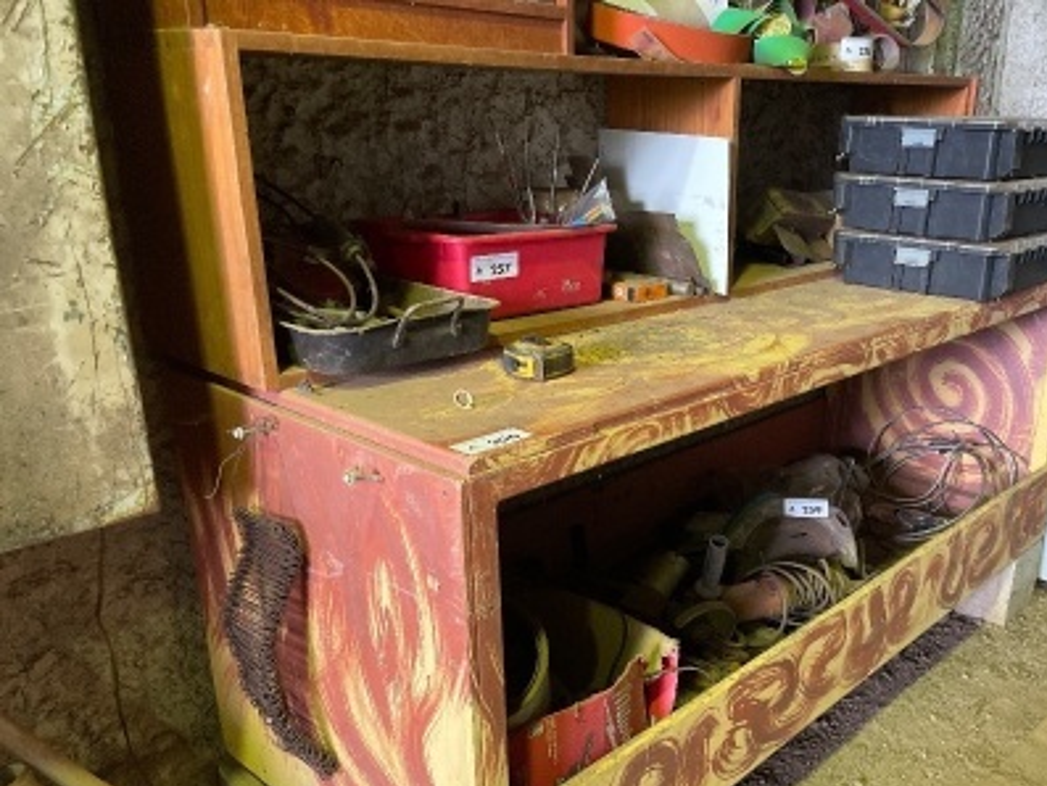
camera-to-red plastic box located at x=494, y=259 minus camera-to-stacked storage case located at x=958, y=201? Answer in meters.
-0.36
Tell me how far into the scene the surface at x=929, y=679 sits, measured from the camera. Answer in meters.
2.93
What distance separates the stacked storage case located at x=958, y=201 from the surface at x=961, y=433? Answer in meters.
0.76
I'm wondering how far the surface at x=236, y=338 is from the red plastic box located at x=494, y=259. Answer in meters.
0.42
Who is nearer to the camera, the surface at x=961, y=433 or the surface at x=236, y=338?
surface at x=236, y=338
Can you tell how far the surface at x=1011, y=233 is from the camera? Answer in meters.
2.53
